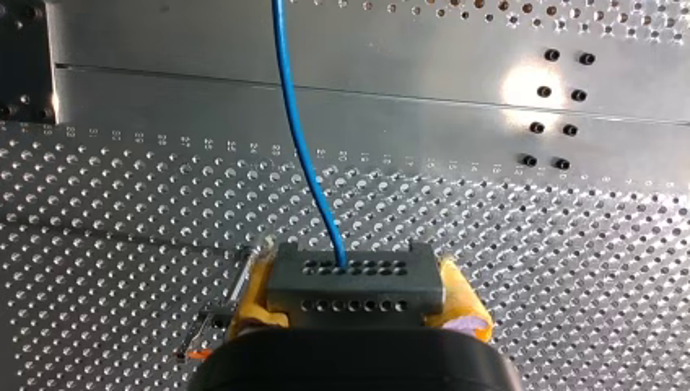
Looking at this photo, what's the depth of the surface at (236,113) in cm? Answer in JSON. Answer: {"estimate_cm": 42.6}
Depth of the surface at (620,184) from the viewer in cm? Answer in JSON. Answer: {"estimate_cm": 44.9}
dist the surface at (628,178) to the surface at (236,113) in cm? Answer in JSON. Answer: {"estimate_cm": 35.7}
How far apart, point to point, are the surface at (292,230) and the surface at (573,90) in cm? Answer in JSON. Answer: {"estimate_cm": 27.7}
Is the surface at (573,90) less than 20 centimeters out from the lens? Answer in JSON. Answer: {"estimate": false}
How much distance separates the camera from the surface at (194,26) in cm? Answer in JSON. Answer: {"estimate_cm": 40.5}
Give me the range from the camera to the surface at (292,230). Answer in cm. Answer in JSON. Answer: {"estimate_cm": 46.0}
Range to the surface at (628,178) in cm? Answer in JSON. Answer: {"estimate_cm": 44.8}
